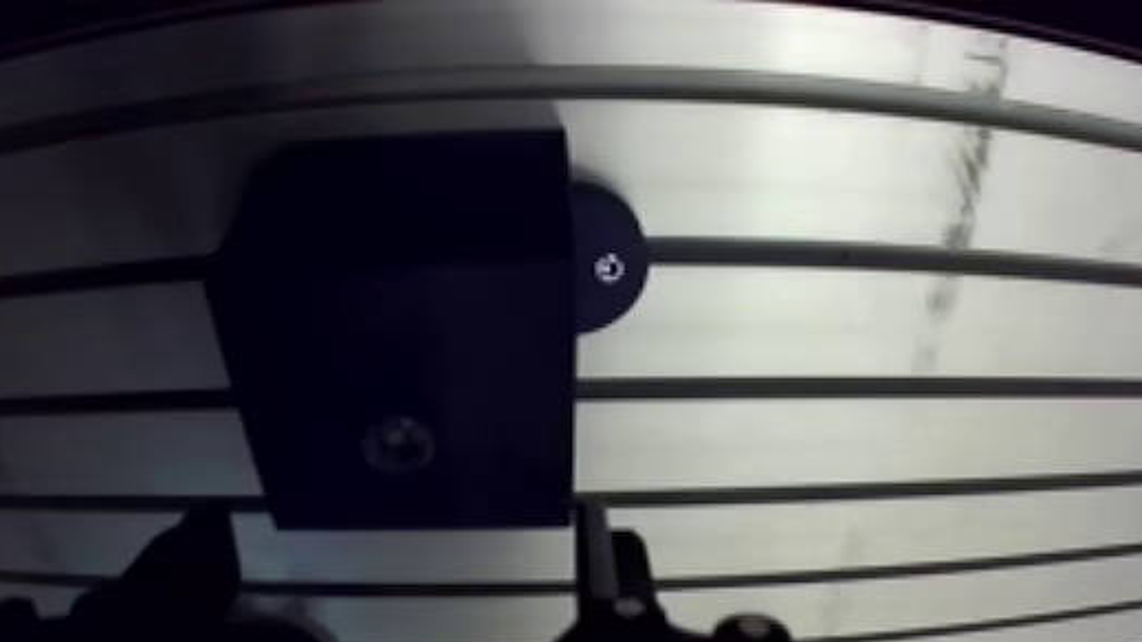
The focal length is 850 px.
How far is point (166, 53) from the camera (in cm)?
18.7
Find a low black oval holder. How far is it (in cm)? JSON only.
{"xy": [423, 260], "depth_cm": 16.1}
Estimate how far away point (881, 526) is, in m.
0.32
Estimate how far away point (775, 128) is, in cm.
20.8
